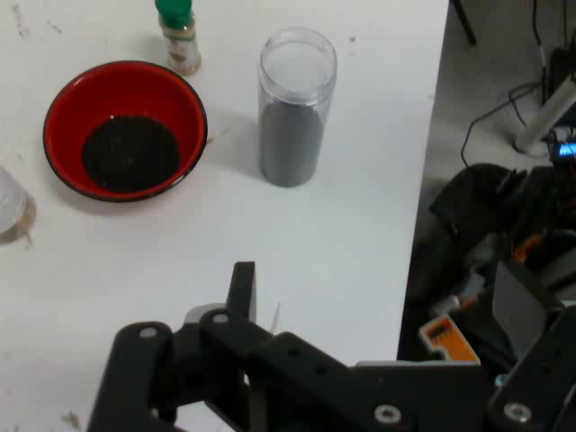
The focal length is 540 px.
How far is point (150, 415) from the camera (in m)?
0.10
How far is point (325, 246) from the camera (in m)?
0.57
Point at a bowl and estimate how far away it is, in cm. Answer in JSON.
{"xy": [187, 103], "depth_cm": 55.7}
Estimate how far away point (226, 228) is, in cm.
57.1
